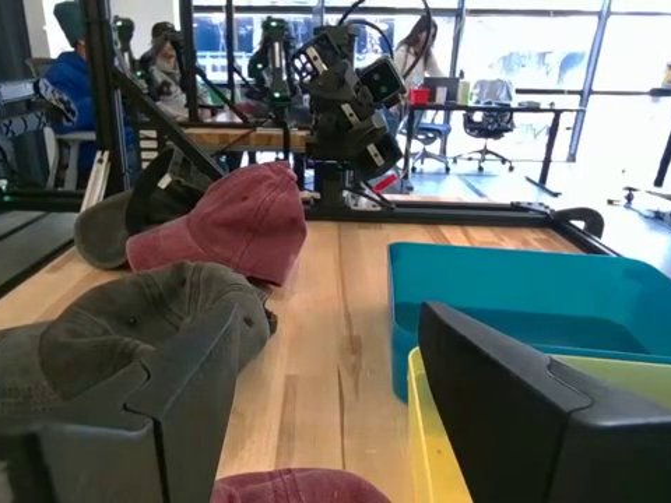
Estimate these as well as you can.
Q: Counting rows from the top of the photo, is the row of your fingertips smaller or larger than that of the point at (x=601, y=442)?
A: Smaller
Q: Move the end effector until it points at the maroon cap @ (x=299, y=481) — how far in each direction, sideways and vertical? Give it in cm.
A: left 0.8; down 12.8
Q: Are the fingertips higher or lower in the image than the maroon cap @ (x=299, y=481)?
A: Higher
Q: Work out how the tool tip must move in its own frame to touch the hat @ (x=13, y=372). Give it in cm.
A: left 20.3; down 12.9; forward 16.3
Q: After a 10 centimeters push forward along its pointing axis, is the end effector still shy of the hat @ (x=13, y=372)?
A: Yes
